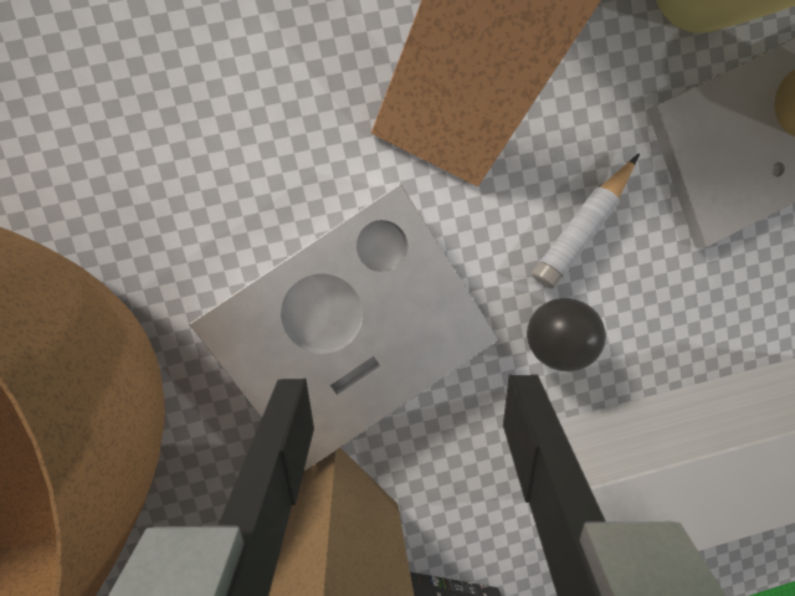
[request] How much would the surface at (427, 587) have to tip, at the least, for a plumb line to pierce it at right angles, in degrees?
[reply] 90
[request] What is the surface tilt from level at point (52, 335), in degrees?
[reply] 88
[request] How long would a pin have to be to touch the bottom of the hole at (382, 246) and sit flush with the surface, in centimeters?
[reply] 1.6
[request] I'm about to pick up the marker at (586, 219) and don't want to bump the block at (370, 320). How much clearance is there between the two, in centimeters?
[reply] 4.2
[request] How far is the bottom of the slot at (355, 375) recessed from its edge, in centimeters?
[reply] 1.1
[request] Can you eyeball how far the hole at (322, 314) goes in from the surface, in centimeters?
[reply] 1.1
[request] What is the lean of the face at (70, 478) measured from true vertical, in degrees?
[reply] 0
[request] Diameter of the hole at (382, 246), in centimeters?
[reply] 2.7
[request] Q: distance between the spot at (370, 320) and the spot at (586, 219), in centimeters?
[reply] 13.9
